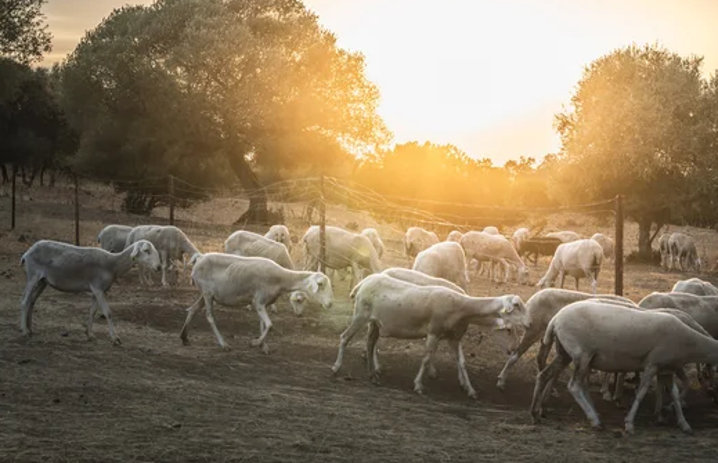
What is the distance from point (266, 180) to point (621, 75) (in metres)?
31.3

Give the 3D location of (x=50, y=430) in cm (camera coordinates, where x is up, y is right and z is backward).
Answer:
(-209, -323, -869)

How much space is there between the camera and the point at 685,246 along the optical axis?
36.4 meters

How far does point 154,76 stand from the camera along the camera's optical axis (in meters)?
41.0

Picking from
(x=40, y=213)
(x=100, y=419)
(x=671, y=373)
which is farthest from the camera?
(x=40, y=213)

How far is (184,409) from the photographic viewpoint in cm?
983

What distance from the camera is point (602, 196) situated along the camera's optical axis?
4295 centimetres

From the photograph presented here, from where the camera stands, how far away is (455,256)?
2064cm

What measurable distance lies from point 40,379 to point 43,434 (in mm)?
2552

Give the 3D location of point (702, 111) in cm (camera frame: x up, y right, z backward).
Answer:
(612, 1744, -4122)

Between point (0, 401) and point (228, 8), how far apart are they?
35.7m

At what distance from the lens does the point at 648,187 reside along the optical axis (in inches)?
1634

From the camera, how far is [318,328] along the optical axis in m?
17.4

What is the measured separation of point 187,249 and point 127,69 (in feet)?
71.3

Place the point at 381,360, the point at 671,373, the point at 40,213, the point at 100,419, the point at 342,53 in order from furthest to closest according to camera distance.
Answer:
the point at 342,53 > the point at 40,213 > the point at 381,360 > the point at 671,373 > the point at 100,419

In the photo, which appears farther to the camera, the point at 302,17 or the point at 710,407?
the point at 302,17

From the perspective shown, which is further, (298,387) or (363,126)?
(363,126)

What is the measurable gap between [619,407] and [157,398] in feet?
22.6

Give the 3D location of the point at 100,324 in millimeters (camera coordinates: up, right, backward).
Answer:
(-1791, -5002, -15986)

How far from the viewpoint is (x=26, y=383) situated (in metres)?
10.6

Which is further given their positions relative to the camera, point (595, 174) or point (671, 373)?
point (595, 174)

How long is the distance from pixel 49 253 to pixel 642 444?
33.1 feet

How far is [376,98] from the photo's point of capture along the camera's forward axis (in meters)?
42.9
